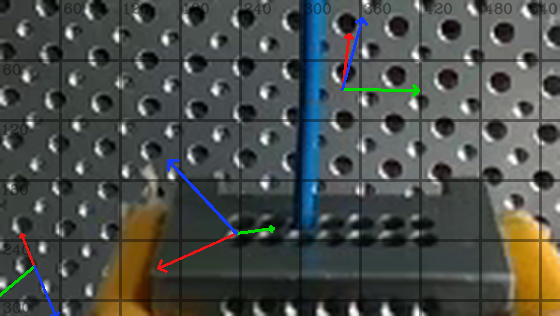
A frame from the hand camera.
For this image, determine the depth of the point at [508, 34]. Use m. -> 0.373
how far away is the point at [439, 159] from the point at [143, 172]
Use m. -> 0.124
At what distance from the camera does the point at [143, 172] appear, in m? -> 0.421
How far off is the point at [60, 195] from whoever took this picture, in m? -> 0.432
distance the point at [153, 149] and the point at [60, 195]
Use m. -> 0.048
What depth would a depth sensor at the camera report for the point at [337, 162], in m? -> 0.408
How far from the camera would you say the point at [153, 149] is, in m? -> 0.418
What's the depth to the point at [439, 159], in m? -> 0.395
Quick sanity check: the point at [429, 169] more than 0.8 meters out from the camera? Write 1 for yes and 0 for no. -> 0
